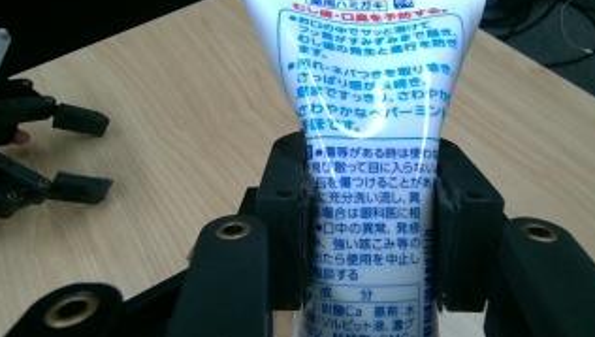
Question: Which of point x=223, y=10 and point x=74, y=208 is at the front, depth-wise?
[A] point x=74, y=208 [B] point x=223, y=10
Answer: [A]

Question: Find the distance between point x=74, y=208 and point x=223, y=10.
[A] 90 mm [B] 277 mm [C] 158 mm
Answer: [B]

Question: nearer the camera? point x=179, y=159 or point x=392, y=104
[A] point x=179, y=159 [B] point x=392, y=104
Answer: [B]

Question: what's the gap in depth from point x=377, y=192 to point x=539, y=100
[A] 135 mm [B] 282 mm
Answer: [B]

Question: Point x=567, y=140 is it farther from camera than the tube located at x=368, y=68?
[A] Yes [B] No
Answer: [A]

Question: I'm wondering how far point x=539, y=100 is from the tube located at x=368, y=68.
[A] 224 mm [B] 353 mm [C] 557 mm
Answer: [B]

